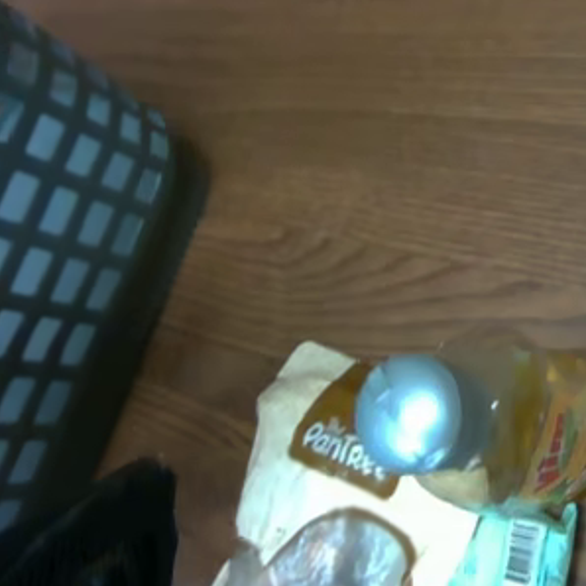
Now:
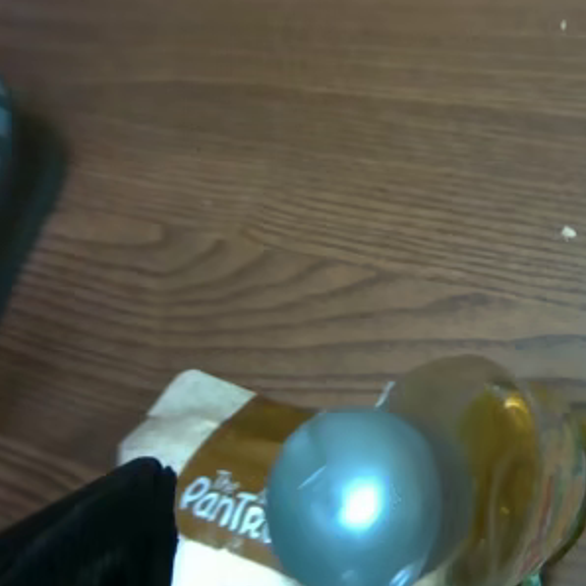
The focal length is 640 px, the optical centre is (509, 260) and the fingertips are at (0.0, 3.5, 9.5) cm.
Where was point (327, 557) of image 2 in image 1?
[389, 443]
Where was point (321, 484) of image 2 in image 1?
[387, 400]
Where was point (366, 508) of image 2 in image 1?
[416, 415]
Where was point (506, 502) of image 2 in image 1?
[520, 424]
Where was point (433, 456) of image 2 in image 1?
[459, 386]
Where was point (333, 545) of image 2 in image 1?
[394, 436]
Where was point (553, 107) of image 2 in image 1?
out of view
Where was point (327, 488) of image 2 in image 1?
[391, 402]
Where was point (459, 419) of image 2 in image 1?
[487, 367]
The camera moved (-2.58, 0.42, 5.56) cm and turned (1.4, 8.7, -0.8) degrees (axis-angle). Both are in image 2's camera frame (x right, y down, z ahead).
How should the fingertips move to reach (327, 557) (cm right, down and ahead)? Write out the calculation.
Match in image 1: (389, 443)
Lens distortion: small
Without the rotation = (389, 443) rotated by (-1.4, -8.7, 0.8) degrees = (280, 466)
Shift in y = 466 - 557 = -91 px
Pixels from centre = 466 - 260 = 206 px
Depth = (focal length * move down - pixels from centre * move ahead) / shift = (640 * 0.42 - 206 * 5.56) / (-91) = (268.8 - 1145.36) / (-91) = -876.56 / (-91) = 9.6 cm
Right of the camera = (x - centre x) * depth / focal length = (327 - 509) * 9.6 / 640 = -2.7 cm
Down from the camera = (y - centre y) * depth / focal length = (557 - 260) * 9.6 / 640 = 4.5 cm
From the fingertips = (right, down, depth) - fingertips = (-2.7, 4.5, 9.6) - (0.0, 3.5, 9.5) = (-2.7, 1.0, 0.1) cm
Between the fingers? maybe
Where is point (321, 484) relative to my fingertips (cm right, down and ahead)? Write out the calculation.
Match in image 1: (387, 400)
Lens distortion: small
Without the rotation = (387, 400) rotated by (-1.4, -8.7, 0.8) degrees = (279, 420)
Shift in y = 420 - 484 = -64 px
Pixels from centre = 420 - 260 = 160 px
Depth = (focal length * move down - pixels from centre * move ahead) / shift = (640 * 0.42 - 160 * 5.56) / (-64) = (268.8 - 889.6) / (-64) = -620.8 / (-64) = 9.7 cm
Right of the camera = (x - centre x) * depth / focal length = (321 - 509) * 9.7 / 640 = -2.8 cm
Down from the camera = (y - centre y) * depth / focal length = (484 - 260) * 9.7 / 640 = 3.4 cm
From the fingertips = (right, down, depth) - fingertips = (-2.8, 3.4, 9.7) - (0.0, 3.5, 9.5) = (-2.8, -0.1, 0.2) cm
Between the fingers? maybe
